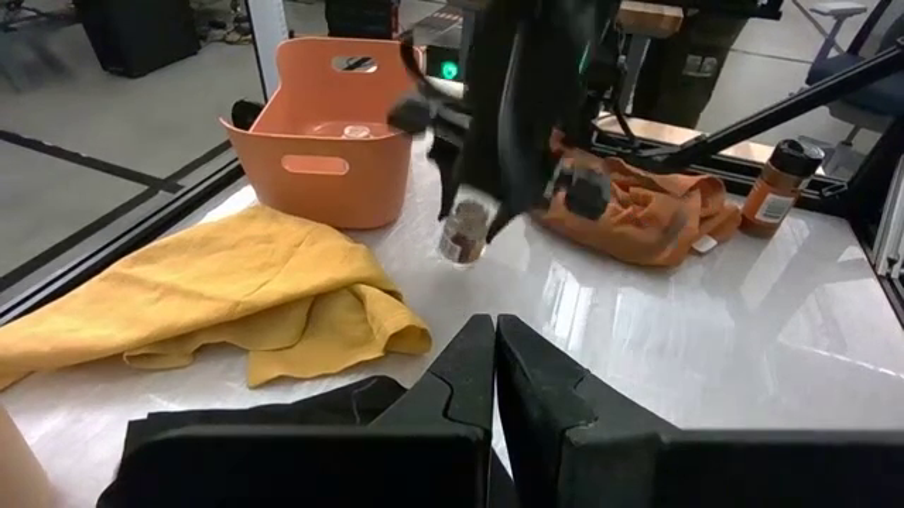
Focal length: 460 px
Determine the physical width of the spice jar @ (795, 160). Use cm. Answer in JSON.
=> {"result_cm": 4}
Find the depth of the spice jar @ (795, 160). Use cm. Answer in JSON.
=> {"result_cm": 48}
